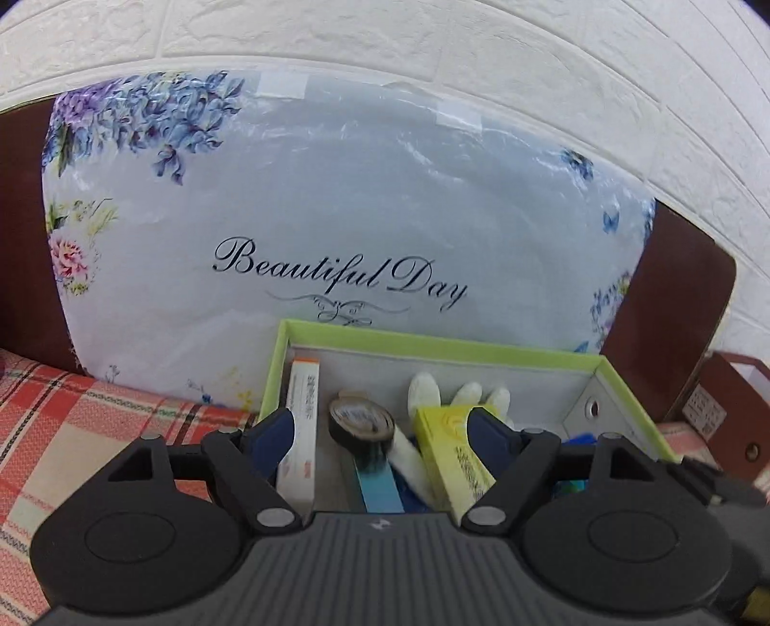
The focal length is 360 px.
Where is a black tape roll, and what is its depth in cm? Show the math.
Position in the image: (362, 426)
Edge pixels: (335, 400), (387, 451)
Size in pixels = √((387 - 335)² + (451 - 400)²) = 73 px
Real size ≈ 4.7 cm
Depth = focal length × real size / size in pixels = 360 × 4.7 / 73 = 23.2 cm
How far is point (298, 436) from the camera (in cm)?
18.6
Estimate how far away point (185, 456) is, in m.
0.085
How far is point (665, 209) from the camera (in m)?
0.222
